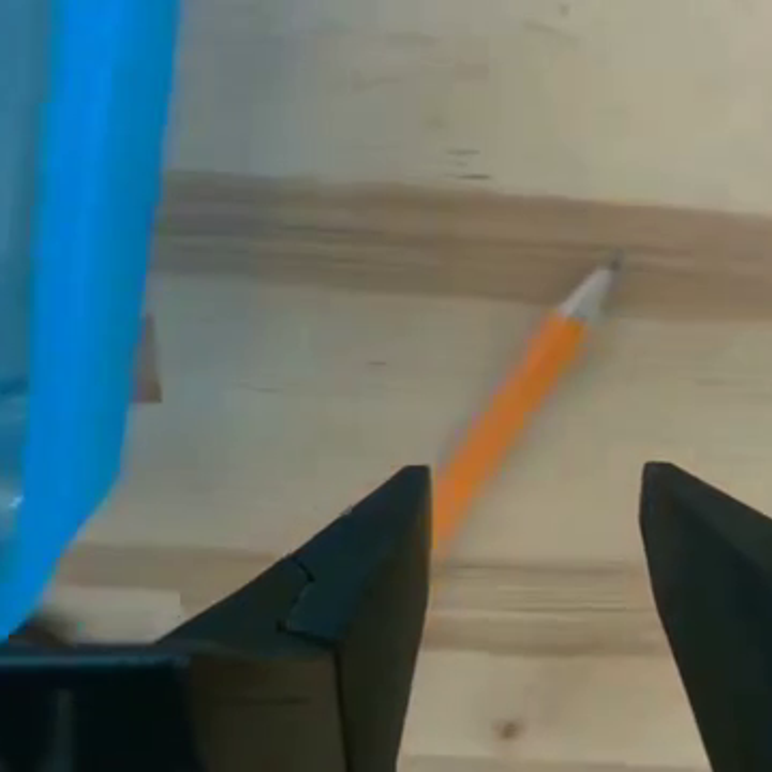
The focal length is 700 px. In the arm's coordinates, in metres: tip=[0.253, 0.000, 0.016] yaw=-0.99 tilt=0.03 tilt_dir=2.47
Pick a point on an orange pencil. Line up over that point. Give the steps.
Orange pencil: at (517, 402)
Spot straight below the gripper: (544, 427)
Error right in the image ≈ -0.005 m
Error up in the image ≈ 0.005 m
Image right, in the arm's axes = (cos(yaw), sin(yaw)) = (cos(-0.99), sin(-0.99)) = (0.549, -0.836)
Image up, in the arm's axes = (-sin(yaw), cos(yaw)) = (0.836, 0.549)
Move = error right × image right + error up × image up = -0.005 × (0.549, -0.836) + 0.005 × (0.836, 0.549) = (0.001, 0.007) m
New position = tip + move = (0.253, 0.000) + (0.001, 0.007) = (0.254, 0.007) m
Length of the move = √(0.001² + 0.007²) = 0.007 m
Lined up before moving (within 0.02 m)? 0.007 < 0.02, so yes
